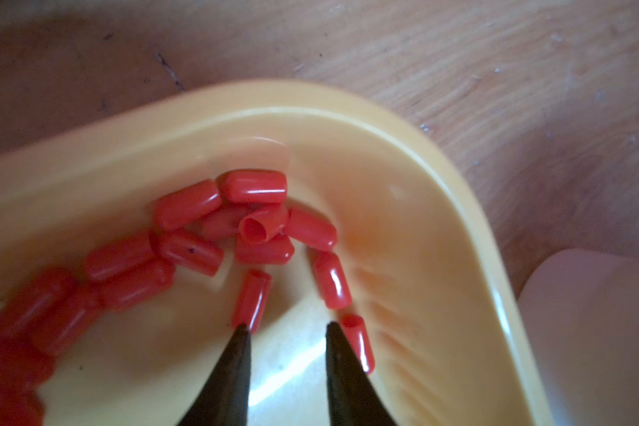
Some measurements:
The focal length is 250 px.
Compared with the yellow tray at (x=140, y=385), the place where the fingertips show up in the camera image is higher.
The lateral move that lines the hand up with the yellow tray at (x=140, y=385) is 5 cm to the left.
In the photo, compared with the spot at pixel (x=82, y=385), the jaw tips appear higher.
